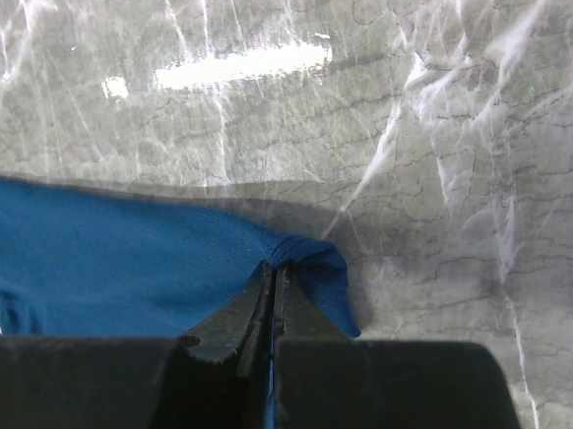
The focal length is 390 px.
Depth of point (263, 95) from the viewer (centimetres)? Answer: 14.4
Depth of point (484, 20) from the viewer (centimetres)? Answer: 10.8
Depth of point (88, 33) from the viewer (centimetres)? Answer: 16.7
Depth of point (495, 348) from the viewer (centimetres)? Answer: 14.4
Depth of point (263, 64) from the viewer (centimetres)? Answer: 14.0
Depth of point (115, 269) from the viewer (centimetres)? Answer: 20.8
Camera distance of point (16, 108) (centimetres)? Answer: 20.5
